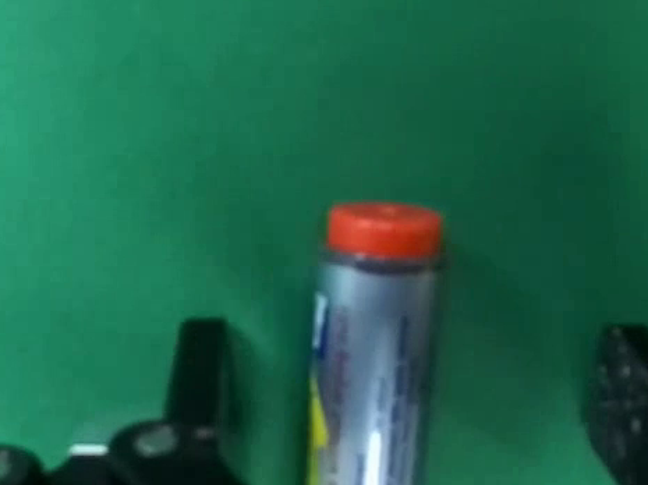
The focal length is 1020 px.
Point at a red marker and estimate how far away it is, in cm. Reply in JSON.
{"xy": [375, 396], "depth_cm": 15.6}
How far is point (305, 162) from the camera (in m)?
0.159
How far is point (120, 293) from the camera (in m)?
0.162
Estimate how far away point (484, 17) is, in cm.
15.5
